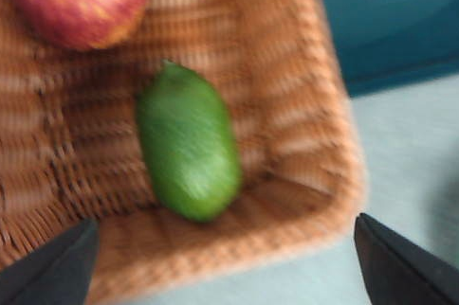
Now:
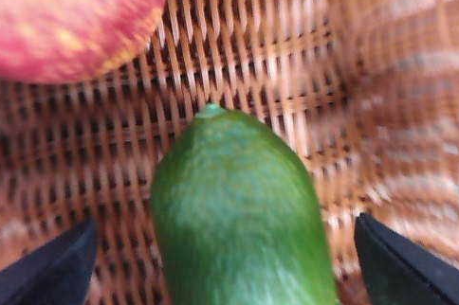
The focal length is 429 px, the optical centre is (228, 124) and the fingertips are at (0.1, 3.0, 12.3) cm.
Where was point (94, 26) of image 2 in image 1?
[114, 8]
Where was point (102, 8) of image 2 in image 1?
out of view
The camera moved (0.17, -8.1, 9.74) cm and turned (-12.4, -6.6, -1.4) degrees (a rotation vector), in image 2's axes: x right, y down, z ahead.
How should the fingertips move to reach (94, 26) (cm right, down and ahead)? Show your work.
Match in image 1: (114, 8)
Lens distortion: small
Without the rotation = (114, 8) rotated by (12.4, 6.6, 1.4) degrees = (162, -98)
Disparity in y = -98 - 26 = -124 px
Pixels from centre = -98 - 124 = -222 px
Depth = (focal length · move down - pixels from centre · move ahead) / disparity = (429 · (-8.1) - (-222) · 9.74) / (-124) = (-3474.9 - (-2162.28)) / (-124) = -1312.62 / (-124) = 10.6 cm
Right of the camera = (x - centre x) · depth / focal length = (94 - 228) · 10.6 / 429 = -3.3 cm
Down from the camera = (y - centre y) · depth / focal length = (26 - 124) · 10.6 / 429 = -2.4 cm
Offset = (right, down, depth) - fingertips = (-3.3, -2.4, 10.6) - (0.1, 3.0, 12.3) = (-3.4, -5.4, -1.7) cm
Between the fingers? no
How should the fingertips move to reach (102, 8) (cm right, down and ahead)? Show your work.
Match in image 1: out of view, so can't triangulate
Estimated depth ≈ 10.4 cm
Right of the camera = (x - centre x) · depth / focal length = (102 - 228) · 10.4 / 429 = -3.1 cm
Down from the camera = (y - centre y) · depth / focal length = (8 - 124) · 10.4 / 429 = -2.8 cm
Offset = (right, down, depth) - fingertips = (-3.1, -2.8, 10.4) - (0.1, 3.0, 12.3) = (-3.2, -5.8, -1.9) cm
Between the fingers? no
